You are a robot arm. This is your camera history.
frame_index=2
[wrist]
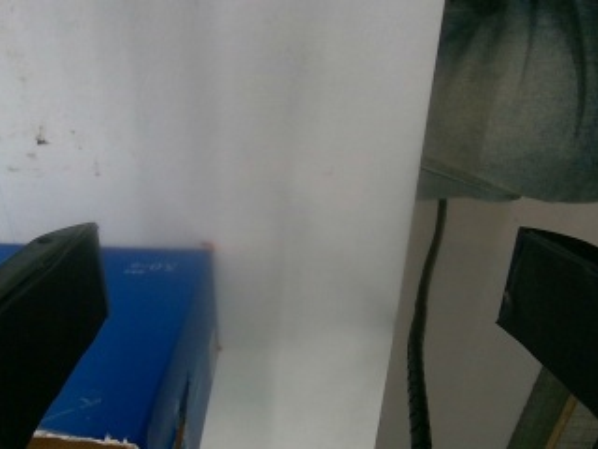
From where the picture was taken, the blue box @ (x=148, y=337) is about 20.5 cm away.
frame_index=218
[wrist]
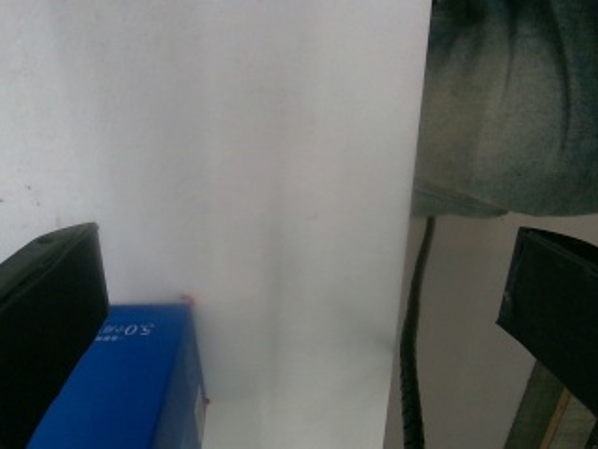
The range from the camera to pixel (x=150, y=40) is 20.7 cm.
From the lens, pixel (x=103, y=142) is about 22.6 cm away.
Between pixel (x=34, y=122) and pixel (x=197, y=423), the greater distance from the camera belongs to pixel (x=197, y=423).
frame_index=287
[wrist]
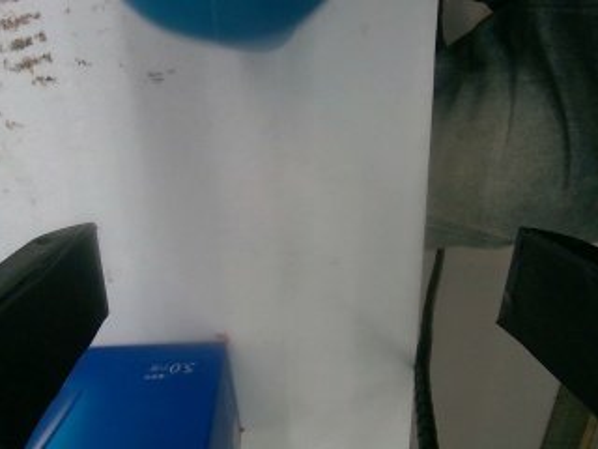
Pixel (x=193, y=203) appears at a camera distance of 26.3 cm.
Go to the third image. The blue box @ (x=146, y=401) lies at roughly 24.8 cm from the camera.
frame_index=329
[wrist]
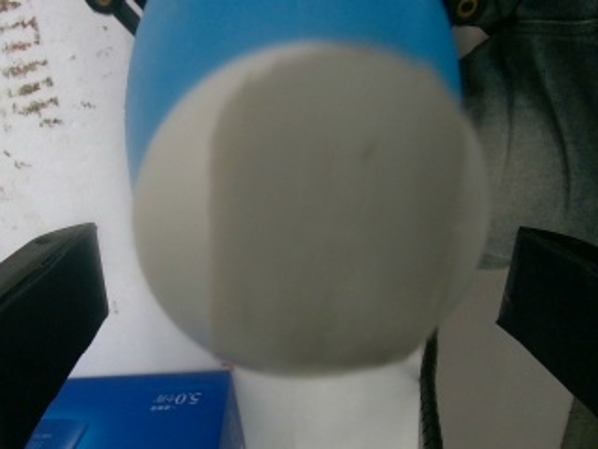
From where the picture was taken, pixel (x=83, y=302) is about 7.9 cm away.
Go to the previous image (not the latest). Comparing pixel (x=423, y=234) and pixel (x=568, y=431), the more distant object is pixel (x=568, y=431).
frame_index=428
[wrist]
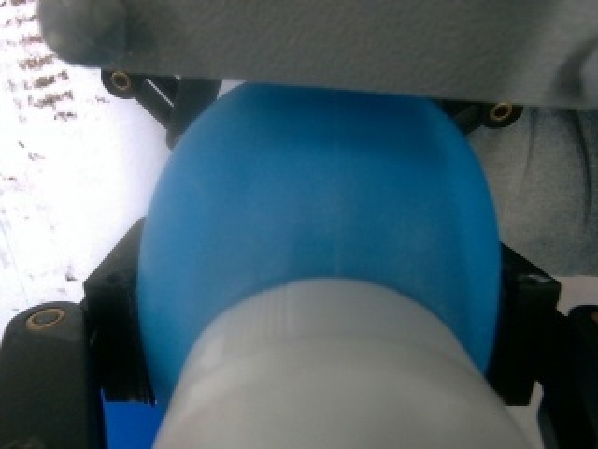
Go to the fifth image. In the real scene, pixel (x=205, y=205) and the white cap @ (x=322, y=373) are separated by 3.6 cm, point to point.
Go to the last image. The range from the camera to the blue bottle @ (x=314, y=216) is 6.6 cm.
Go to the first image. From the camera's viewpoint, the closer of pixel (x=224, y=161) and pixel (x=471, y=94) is pixel (x=224, y=161).
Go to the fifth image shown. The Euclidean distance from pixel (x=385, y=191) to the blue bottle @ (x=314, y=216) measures 1.3 cm.
